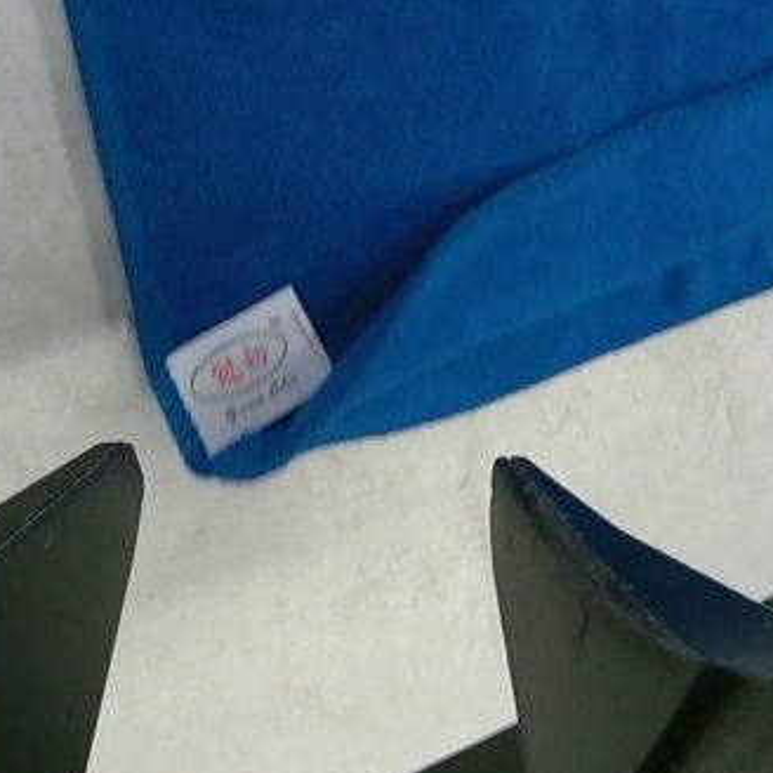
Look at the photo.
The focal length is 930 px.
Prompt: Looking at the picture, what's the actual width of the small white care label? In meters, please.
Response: 0.034 m.

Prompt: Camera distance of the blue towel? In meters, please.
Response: 0.228 m.

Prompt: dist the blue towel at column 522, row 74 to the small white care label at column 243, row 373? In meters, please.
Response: 0.100 m.

